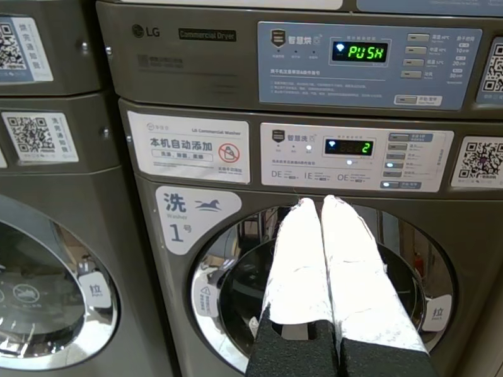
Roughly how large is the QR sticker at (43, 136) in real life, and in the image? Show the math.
True span ~ 9.8 cm
Opposite edges: (11, 137), (71, 136)
Apparent span = sqrt((71 - 11)**2 + (137 - 136)**2) = 60 px
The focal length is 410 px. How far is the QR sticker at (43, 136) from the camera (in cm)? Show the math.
Depth = focal length * true span / apparent span = 410 * 9.8 / 60 = 67.0 cm
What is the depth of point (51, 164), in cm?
69.4
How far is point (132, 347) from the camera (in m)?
0.999
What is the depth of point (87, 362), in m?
1.021
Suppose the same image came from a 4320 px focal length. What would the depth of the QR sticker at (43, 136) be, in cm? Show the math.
Depth = focal length * true span / apparent span = 4320 * 9.8 / 60 = 705.6 cm
